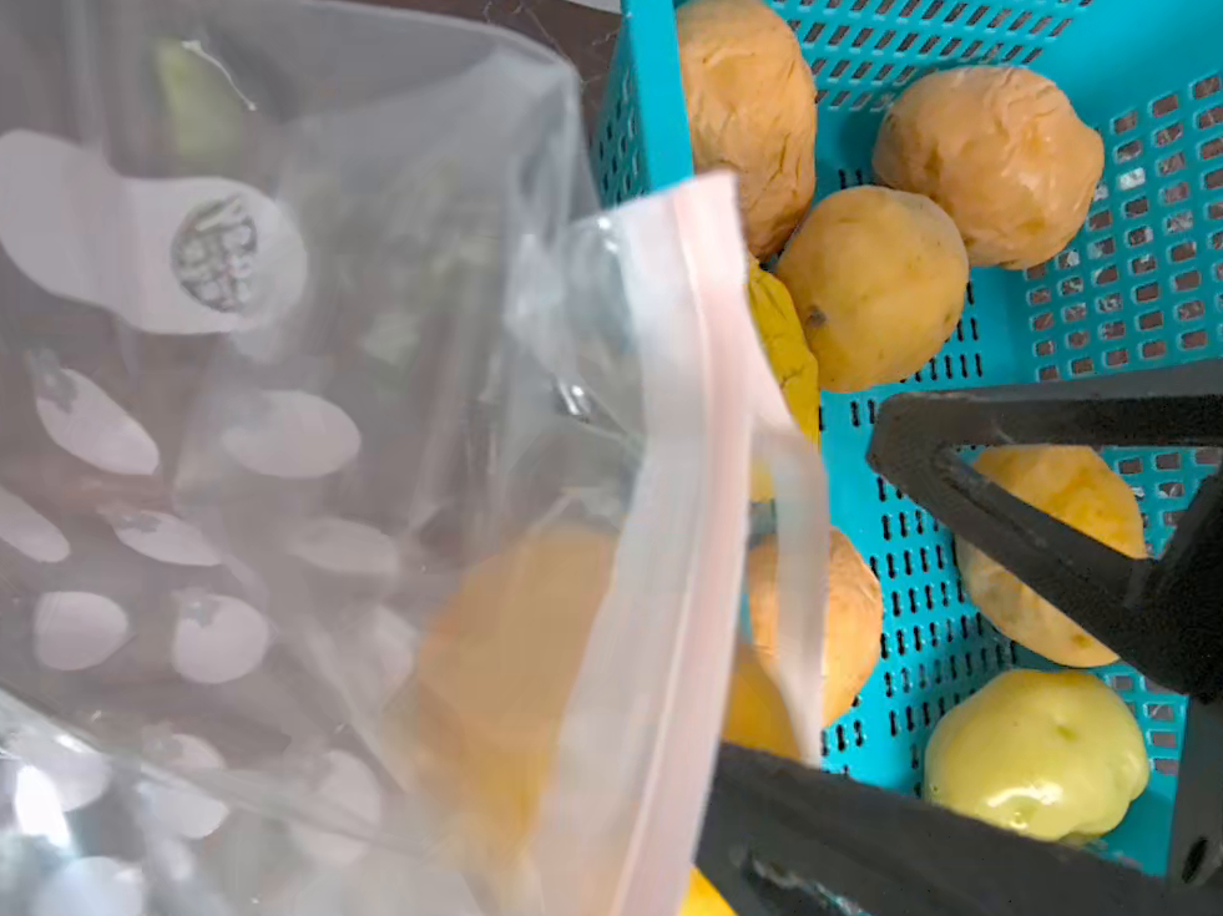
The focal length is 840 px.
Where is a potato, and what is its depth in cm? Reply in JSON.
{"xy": [983, 141], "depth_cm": 30.8}
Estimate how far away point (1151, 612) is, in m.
0.17
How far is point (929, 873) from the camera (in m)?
0.09
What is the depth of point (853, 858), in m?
0.09
